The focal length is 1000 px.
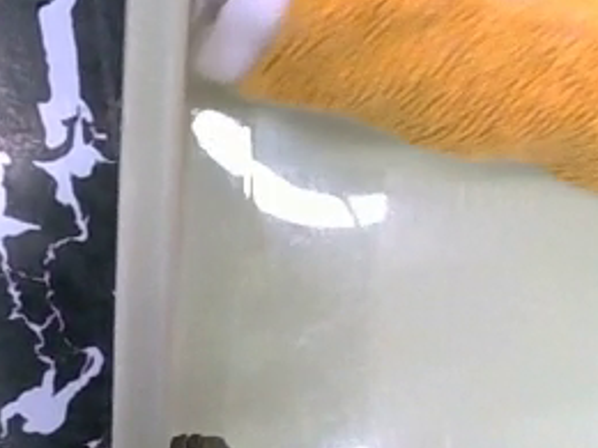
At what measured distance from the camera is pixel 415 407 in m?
0.189

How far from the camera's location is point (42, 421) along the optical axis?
0.590 ft

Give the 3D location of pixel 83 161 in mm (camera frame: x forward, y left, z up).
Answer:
(176, 38, 11)

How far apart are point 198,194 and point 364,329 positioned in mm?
40

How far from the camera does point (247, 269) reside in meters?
0.181

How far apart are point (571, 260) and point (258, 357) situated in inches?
2.41

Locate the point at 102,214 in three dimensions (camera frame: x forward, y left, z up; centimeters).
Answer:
(17.8, 3.5, 0.1)

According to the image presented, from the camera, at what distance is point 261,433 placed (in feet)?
0.606

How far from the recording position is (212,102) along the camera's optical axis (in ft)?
0.578

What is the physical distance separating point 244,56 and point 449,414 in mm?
80

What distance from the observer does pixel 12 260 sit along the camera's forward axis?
0.576ft

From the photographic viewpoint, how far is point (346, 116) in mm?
171

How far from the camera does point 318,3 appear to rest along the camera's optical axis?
15.2 centimetres

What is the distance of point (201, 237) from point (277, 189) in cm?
1.6

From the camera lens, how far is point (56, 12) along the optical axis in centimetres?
17.2

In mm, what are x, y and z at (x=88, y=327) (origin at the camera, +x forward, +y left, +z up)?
(179, 39, -19)
